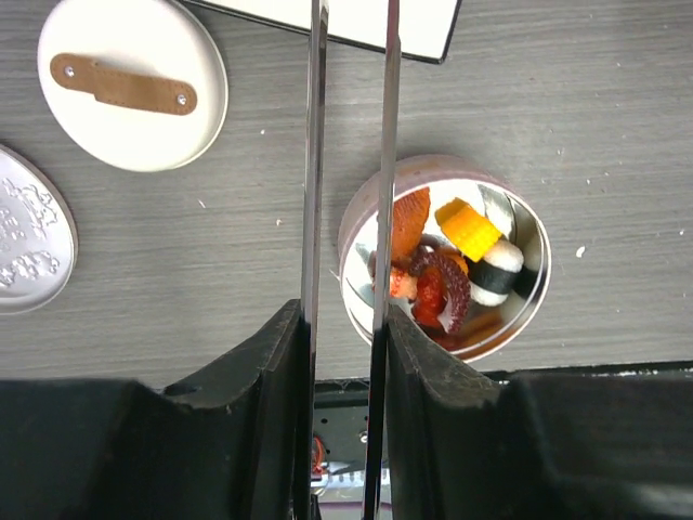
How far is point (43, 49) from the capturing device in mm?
241

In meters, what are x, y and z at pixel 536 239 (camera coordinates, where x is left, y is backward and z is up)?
(-0.126, -0.281, 0.015)

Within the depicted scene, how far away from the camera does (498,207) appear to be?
12.47 inches

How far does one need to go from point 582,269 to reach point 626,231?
1.70 inches

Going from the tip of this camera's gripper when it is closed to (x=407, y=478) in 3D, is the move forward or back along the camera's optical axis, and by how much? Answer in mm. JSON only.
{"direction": "back", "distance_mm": 65}

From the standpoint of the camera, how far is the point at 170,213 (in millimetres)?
311

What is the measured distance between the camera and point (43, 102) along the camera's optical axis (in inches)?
10.83

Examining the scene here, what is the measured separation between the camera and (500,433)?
0.146 ft

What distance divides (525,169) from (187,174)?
0.793 ft

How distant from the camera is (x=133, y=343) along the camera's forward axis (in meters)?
0.358

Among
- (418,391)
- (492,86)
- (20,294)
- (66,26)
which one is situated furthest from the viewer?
(20,294)

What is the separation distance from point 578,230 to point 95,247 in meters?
0.371

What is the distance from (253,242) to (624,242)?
29.0cm

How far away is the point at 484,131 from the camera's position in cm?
29.3

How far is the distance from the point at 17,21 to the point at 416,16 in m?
0.240

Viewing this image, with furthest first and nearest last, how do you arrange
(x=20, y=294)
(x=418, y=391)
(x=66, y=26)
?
(x=20, y=294) → (x=66, y=26) → (x=418, y=391)

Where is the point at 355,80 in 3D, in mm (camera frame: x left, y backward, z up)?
(-6, -277, 119)

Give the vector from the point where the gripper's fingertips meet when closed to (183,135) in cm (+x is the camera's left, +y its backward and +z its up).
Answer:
(10.0, -11.5, 9.6)

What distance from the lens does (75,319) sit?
345mm

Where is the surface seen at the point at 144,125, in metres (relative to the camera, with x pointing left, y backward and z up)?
(0.124, -0.259, 0.084)

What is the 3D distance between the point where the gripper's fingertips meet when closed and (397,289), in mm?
165

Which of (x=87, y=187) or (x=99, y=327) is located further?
(x=99, y=327)

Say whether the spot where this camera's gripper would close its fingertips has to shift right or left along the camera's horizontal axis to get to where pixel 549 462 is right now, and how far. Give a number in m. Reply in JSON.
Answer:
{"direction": "right", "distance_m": 0.019}

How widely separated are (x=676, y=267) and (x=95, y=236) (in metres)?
0.460

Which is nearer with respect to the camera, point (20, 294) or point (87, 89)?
point (87, 89)

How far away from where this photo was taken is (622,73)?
0.919 ft

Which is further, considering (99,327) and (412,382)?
(99,327)
